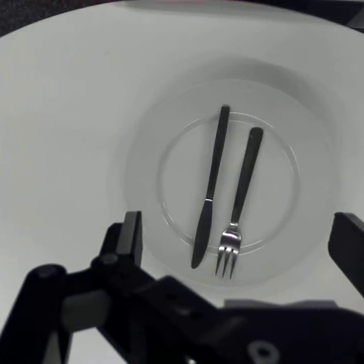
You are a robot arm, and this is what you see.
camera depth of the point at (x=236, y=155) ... 0.43 metres
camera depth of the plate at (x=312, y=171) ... 0.42 metres
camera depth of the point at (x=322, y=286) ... 0.44 metres
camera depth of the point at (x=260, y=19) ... 0.42 metres
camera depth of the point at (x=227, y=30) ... 0.43 metres
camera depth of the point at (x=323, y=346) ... 0.08 metres
